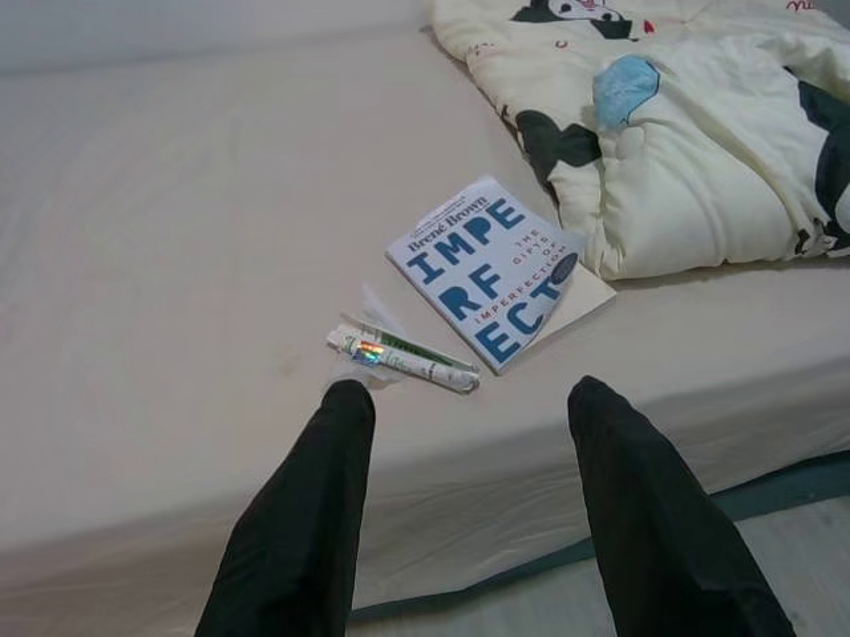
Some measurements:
the book near [497, 268] est. width ... 142 millimetres.
the book near [497, 268] z-depth ... 518 millimetres.
